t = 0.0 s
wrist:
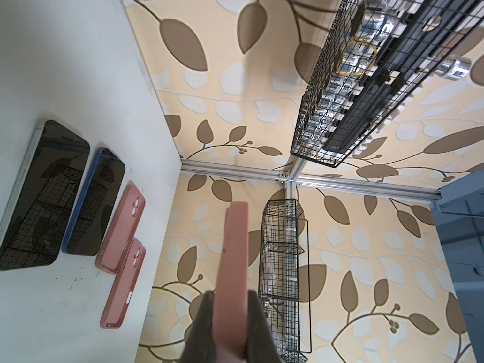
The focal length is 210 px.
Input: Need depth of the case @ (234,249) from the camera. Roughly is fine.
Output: around 9 centimetres
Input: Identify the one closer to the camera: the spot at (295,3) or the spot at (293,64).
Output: the spot at (295,3)
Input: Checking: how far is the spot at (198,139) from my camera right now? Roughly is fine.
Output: around 69 centimetres
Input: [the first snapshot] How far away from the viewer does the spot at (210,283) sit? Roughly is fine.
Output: around 67 centimetres
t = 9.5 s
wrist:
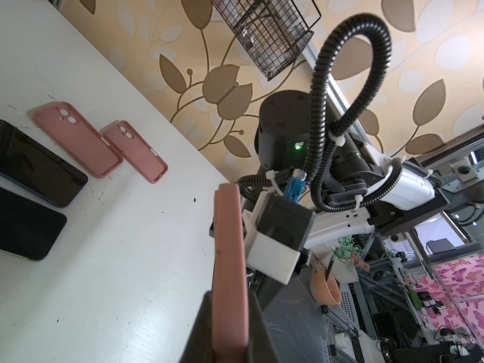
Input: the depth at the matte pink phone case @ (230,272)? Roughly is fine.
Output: around 8 centimetres
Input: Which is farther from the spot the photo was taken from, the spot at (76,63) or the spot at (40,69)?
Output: the spot at (76,63)
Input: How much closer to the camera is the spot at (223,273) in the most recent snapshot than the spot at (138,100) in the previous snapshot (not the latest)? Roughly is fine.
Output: 34 centimetres
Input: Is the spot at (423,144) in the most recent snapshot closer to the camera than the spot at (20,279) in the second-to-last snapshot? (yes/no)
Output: no
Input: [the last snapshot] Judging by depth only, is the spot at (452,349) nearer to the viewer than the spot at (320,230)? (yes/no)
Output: no
